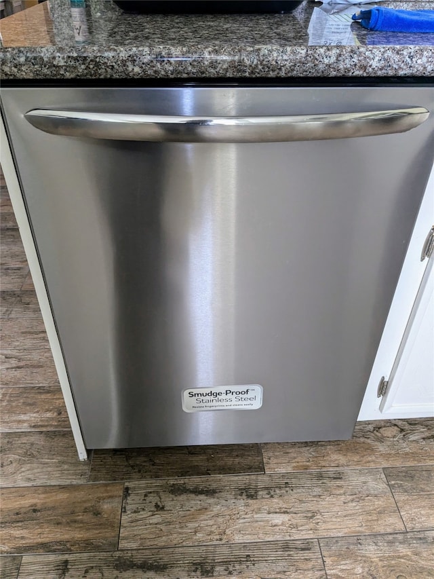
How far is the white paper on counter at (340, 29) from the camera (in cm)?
85.3
